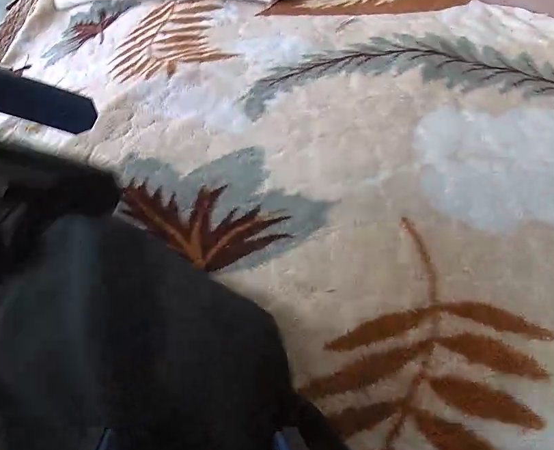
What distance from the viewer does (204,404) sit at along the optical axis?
14.1cm

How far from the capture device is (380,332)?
158mm

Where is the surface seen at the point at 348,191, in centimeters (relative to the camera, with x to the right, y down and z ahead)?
(3.4, -1.7, 20.1)

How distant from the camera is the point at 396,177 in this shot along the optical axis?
7.79 inches

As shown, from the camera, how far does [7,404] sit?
16.2cm

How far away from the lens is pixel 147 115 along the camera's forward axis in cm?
29.2

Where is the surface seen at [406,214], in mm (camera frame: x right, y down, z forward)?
(58, -7, 184)

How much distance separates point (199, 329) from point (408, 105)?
6.50 inches

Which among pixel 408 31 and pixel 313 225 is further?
pixel 408 31

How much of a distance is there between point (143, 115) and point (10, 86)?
0.555 feet

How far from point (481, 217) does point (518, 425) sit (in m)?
0.088

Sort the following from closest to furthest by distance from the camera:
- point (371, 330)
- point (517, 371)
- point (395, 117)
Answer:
point (517, 371) → point (371, 330) → point (395, 117)

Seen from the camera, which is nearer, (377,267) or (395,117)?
(377,267)

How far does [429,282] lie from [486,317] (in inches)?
1.09

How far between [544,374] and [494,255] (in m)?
0.052

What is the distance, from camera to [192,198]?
229mm

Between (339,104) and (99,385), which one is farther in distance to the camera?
(339,104)

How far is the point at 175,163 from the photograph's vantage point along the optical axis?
0.251 metres

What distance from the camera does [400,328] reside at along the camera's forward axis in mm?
156

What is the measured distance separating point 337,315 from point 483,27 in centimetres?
24.4

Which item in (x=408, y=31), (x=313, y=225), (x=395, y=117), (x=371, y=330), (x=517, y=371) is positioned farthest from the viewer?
(x=408, y=31)

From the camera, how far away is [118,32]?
414 mm

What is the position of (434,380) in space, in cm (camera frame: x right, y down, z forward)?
(6.0, 5.3, 14.1)
